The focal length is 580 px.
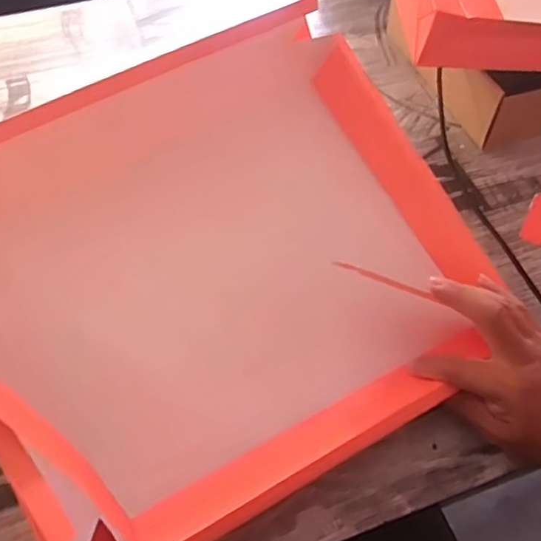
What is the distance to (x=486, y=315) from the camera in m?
0.438

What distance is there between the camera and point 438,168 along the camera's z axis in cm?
65.7

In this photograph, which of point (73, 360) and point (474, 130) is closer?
point (73, 360)

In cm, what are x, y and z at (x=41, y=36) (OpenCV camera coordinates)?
(-32.2, -32.9, 80.6)

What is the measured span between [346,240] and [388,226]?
4.3cm

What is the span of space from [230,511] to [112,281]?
0.767 feet

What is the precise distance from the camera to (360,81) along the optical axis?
1.753 ft

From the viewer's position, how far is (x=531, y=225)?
60.9cm

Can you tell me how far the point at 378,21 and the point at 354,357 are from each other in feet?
1.707

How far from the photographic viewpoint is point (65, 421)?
0.516 metres

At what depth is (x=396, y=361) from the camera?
0.551 m

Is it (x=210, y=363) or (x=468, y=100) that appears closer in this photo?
(x=210, y=363)

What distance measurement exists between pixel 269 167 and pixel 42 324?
0.249 metres

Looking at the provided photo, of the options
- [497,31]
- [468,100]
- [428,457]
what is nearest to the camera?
[428,457]

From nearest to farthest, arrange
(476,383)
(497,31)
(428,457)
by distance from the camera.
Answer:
(476,383) → (428,457) → (497,31)

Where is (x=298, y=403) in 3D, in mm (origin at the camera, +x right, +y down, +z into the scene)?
(27, 125, 565)

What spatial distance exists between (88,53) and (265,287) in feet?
1.480

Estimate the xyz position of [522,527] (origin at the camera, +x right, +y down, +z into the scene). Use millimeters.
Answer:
(477, 482, 1128)

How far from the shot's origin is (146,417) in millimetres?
544

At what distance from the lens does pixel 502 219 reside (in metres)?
0.617

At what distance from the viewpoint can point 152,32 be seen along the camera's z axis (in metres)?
0.808

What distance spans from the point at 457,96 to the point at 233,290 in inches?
14.23

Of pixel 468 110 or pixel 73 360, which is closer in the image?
pixel 73 360
